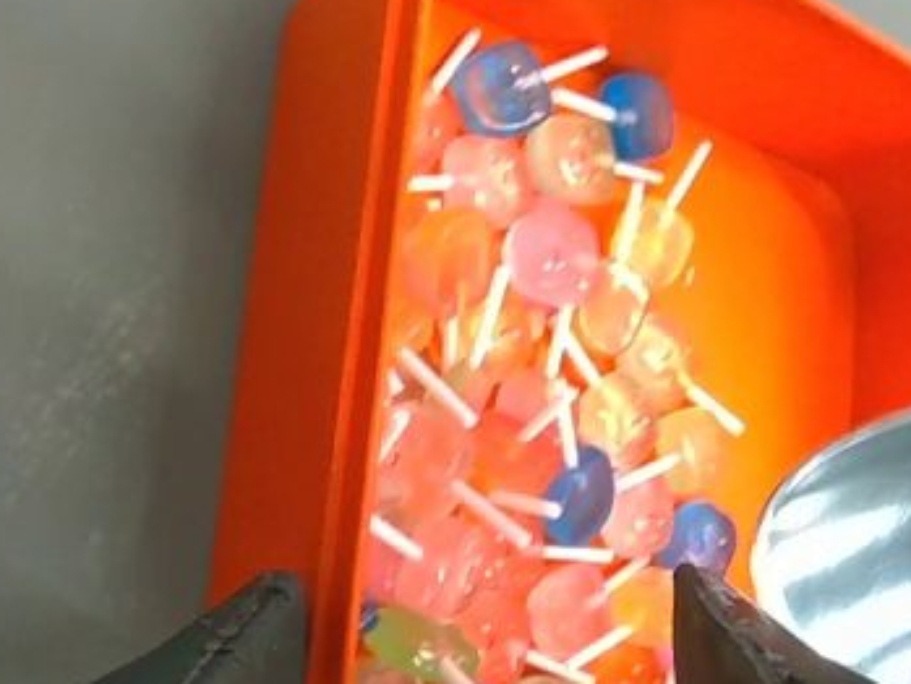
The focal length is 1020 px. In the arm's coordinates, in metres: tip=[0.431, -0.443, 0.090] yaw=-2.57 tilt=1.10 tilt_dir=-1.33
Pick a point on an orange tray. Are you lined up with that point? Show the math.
Orange tray: pixel (867, 202)
Spot straight below the gripper: (310, 597)
Gap right in the image: about 0.165 m
Gap up in the image: about 0.114 m
Image right, in the arm's axes = (cos(yaw), sin(yaw)) = (cos(-2.57), sin(-2.57)) = (-0.841, -0.541)
Image up, in the arm's axes = (-sin(yaw), cos(yaw)) = (0.541, -0.841)
Move = gap right * image right + gap up * image up = 0.165 * (-0.841, -0.541) + 0.114 * (0.541, -0.841) = (-0.077, -0.185) m
Target = tip + move = (0.431, -0.443) + (-0.077, -0.185) = (0.354, -0.628) m
Distance to move = sqrt((-0.077)^2 + (-0.185)^2) = 0.200 m
Lined up (within 0.02 m)? 0.200 >= 0.02, so no
